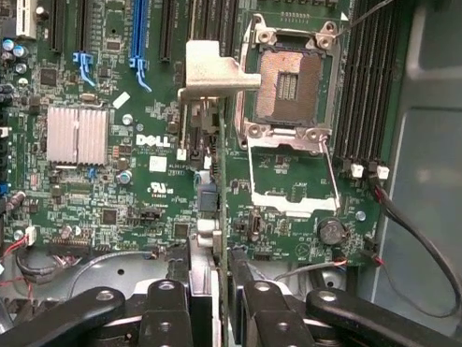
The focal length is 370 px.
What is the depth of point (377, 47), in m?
0.278
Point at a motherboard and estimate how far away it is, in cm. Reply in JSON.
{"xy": [162, 123], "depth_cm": 28.6}
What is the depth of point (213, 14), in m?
0.272
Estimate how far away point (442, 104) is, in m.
0.246
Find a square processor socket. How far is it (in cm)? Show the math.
Location: (291, 72)
Edges: (285, 124), (291, 50)
Apparent span = sqrt((291 - 285)^2 + (124 - 50)^2) = 74 px
Real span: about 5.7 cm
Depth = focal length * real span / apparent span = 370 * 5.7 / 74 = 28.5 cm
